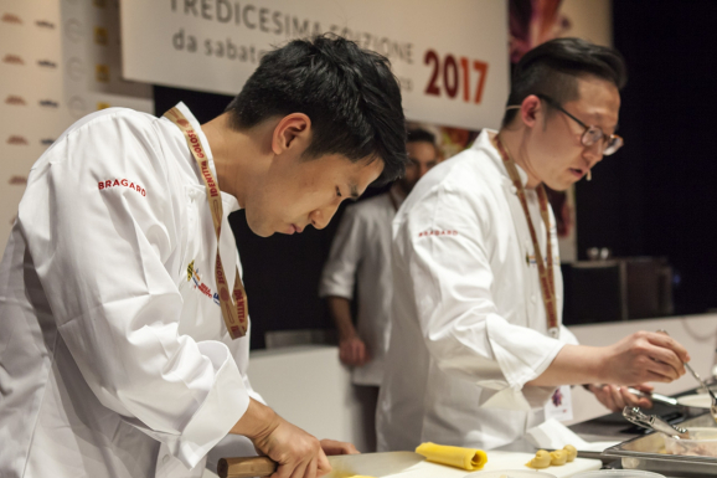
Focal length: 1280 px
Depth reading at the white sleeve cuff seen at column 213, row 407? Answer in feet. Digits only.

5.5

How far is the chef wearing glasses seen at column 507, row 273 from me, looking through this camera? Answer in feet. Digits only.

8.3

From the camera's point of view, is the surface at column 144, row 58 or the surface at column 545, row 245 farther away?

surface at column 144, row 58

